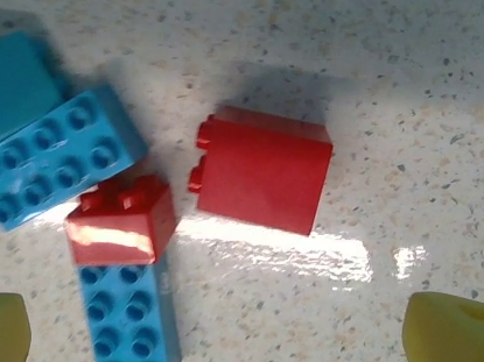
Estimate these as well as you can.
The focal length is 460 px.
Q: Say how far the tool tip is from the lone red brick at pixel [262, 169]. Answer in a sentence.
A: From the fingertips, the distance to the lone red brick at pixel [262, 169] comes to 6.1 cm.
Q: In which direction and by how much should the end effector translate sideways to align with the long blue brick at pixel [127, 323]? Answer in a sentence.
A: Compared with the fingertips, the long blue brick at pixel [127, 323] sits off to the side by 3.4 cm left.
Q: In the image, to point at the long blue brick at pixel [127, 323], up or down for the end effector? Answer in a sentence.
A: In image space, the end effector points at the long blue brick at pixel [127, 323] after moving down.
Q: How far does the long blue brick at pixel [127, 323] lie from the point of view of this shot? Answer in a sentence.
A: The camera is separated from the long blue brick at pixel [127, 323] by 18.1 cm.
